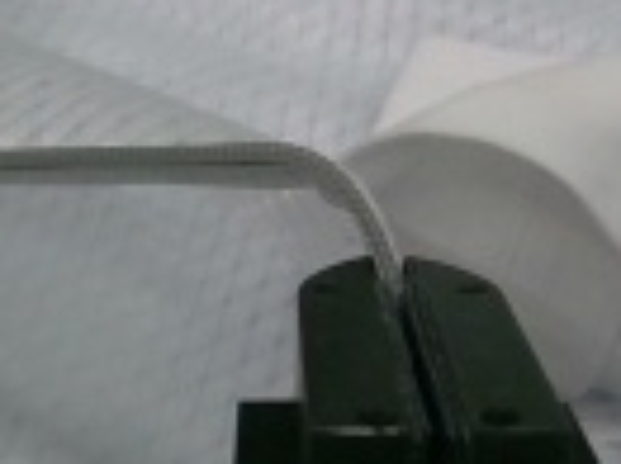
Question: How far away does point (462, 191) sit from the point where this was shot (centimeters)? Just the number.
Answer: 14.6

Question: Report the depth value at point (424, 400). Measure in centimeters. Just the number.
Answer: 8.8

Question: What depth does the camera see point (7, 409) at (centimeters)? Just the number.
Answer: 16.4

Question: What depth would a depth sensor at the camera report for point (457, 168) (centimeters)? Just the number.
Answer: 14.4

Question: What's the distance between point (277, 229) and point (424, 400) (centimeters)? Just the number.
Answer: 9.8

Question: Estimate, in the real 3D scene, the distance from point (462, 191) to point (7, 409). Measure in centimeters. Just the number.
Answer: 8.0

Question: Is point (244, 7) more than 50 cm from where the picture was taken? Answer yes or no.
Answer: no

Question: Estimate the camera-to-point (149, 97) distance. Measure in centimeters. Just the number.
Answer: 21.1

